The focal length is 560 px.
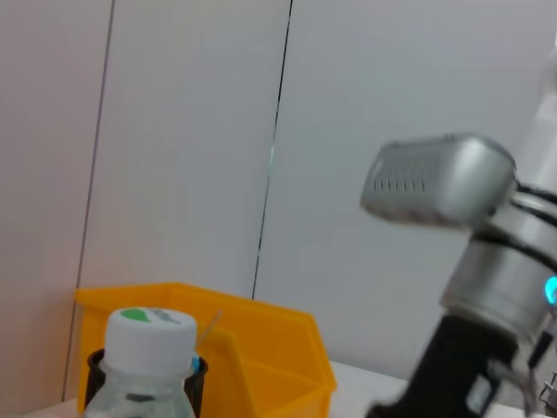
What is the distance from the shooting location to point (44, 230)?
51.5cm

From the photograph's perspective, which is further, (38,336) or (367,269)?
(367,269)

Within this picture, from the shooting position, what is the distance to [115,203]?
0.60 metres

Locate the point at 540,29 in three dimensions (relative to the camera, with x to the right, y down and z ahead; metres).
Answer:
(0.366, -0.251, 0.801)

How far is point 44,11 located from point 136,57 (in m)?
0.13

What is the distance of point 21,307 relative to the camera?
0.50 meters

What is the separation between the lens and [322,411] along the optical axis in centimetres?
52.3

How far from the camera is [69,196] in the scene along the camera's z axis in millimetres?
538

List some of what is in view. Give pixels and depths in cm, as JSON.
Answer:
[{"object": "pale panelled wall", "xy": [193, 141], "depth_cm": 72.0}]

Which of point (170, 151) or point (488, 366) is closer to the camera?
point (488, 366)

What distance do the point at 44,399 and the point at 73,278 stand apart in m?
0.12

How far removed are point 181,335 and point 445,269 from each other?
69.1 cm

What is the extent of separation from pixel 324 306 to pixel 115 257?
39.2 centimetres

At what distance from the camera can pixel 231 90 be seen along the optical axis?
79.3cm

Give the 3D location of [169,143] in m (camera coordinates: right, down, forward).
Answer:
(-0.130, -0.079, 0.672)

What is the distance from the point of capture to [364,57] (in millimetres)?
882

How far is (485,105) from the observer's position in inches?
32.32

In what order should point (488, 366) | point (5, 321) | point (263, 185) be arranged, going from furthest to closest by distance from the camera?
1. point (263, 185)
2. point (5, 321)
3. point (488, 366)
